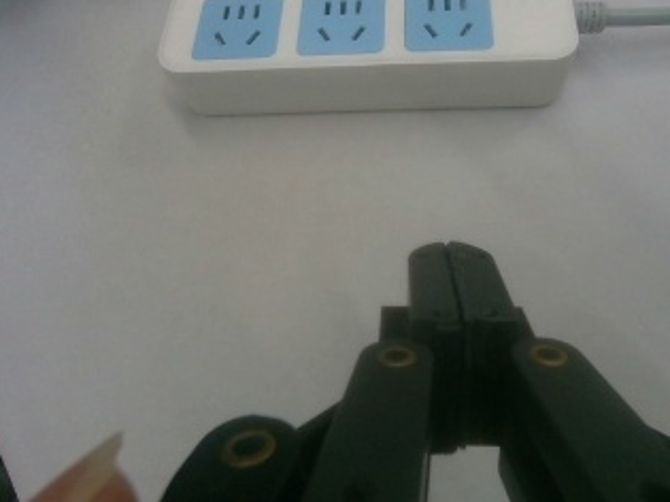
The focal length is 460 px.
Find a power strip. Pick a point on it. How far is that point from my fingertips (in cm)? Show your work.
Where the fingertips would meet: at (442, 275), depth ≈ 11.2 cm
Power strip: at (292, 52), depth ≈ 17.9 cm
Forward = object depth - fingertip depth = 17.9 - 11.2 = 6.7 cm
Right of the fingertips ≈ -5.3 cm
Down from the fingertips ≈ -8.3 cm
Total distance = √(forward² + right² + down²) = √(6.7² + (-5.3)² + (-8.3)²) = 11.9 cm
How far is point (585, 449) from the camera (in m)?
0.053
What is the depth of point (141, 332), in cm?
17.1
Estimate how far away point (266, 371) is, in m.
0.164
